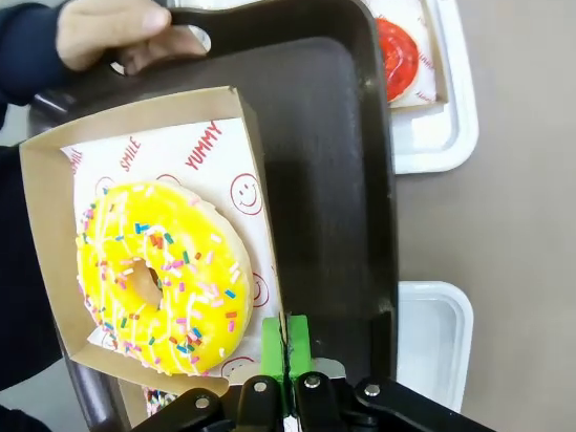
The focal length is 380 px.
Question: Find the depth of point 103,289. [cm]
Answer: 15.5 cm

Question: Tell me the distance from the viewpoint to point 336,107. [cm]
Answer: 19.3 cm

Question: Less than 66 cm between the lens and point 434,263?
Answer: yes

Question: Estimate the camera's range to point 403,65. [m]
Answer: 0.340 m

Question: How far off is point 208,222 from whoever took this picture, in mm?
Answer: 140 mm

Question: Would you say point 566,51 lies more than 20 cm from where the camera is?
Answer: yes

